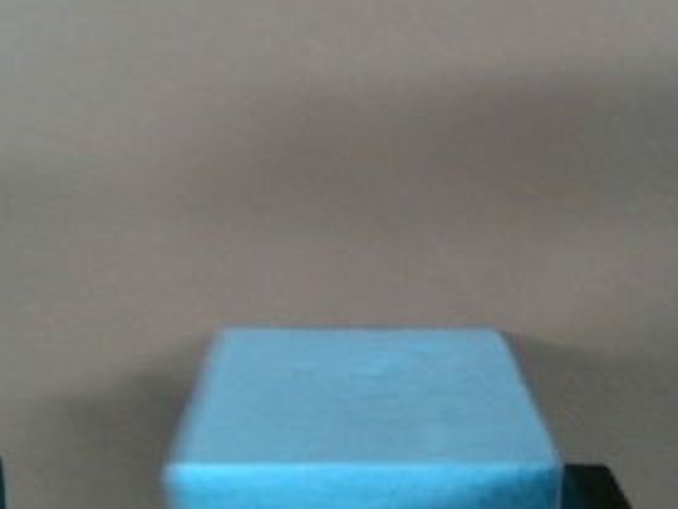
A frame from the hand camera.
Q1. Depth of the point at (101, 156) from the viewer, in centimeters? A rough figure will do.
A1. ~20 cm

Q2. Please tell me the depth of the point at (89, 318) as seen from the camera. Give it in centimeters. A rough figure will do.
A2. ~21 cm

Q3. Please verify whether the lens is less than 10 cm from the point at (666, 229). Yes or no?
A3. no

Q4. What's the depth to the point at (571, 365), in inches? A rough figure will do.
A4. ~8 in

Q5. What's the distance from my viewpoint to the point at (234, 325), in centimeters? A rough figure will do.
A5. ~21 cm

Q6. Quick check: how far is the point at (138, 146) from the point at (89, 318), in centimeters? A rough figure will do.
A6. ~4 cm

